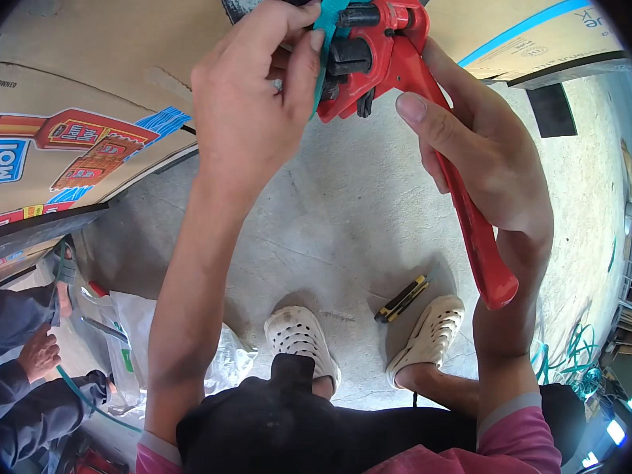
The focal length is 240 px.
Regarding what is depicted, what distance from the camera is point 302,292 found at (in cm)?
49.6

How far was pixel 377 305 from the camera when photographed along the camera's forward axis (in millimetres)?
509

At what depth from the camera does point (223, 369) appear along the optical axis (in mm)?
458

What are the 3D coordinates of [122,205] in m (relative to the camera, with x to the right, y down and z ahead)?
(-0.454, -0.078, 0.432)

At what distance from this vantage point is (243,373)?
1.563ft

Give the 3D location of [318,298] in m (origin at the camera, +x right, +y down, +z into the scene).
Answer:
(0.006, 0.130, 0.500)

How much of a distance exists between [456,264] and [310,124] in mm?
453

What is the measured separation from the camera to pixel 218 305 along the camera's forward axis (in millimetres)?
211

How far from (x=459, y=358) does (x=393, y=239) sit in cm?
46.6

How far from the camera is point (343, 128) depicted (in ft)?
1.43

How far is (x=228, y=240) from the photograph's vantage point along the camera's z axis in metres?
0.17

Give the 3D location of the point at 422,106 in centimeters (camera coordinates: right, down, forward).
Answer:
(6.1, -7.4, 11.4)

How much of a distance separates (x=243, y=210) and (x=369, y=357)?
527 millimetres

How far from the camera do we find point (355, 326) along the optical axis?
20.32 inches

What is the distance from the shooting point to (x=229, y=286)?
481mm
